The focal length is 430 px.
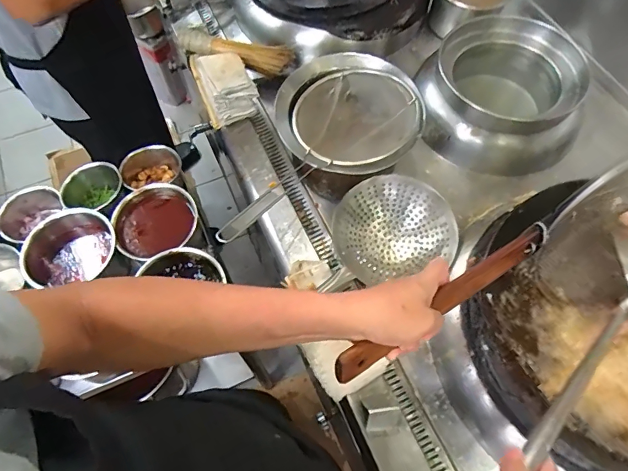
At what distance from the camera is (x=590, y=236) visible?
0.648m

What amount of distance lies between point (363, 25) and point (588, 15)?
1.909 ft

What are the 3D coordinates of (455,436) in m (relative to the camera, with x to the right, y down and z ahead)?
(0.238, 0.339, 0.747)

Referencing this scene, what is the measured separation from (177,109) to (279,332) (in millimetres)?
1649

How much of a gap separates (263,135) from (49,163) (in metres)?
1.358

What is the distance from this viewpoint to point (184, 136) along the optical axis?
6.033ft

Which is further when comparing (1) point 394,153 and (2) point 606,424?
(1) point 394,153

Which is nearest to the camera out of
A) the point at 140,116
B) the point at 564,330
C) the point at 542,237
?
the point at 542,237

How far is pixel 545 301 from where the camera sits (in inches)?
26.63

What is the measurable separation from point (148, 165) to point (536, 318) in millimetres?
766

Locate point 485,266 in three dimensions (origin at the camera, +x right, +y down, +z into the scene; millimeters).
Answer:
(196, 35, 503)

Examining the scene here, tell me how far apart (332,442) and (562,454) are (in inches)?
32.50

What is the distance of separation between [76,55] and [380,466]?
0.968 m

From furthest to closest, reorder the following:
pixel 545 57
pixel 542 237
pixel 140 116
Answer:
pixel 140 116
pixel 545 57
pixel 542 237

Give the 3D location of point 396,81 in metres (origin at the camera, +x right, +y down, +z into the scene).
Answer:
(0.154, -0.289, 0.803)

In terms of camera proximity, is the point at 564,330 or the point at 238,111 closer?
the point at 564,330

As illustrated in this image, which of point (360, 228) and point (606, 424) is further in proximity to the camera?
point (360, 228)

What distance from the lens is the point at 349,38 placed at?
105.1cm

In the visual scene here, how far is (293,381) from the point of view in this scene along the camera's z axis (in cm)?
142.2

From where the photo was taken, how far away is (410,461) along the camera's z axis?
67.9 centimetres

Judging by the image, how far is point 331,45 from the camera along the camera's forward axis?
1.047 metres

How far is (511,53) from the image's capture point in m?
0.952

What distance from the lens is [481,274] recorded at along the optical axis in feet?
1.644
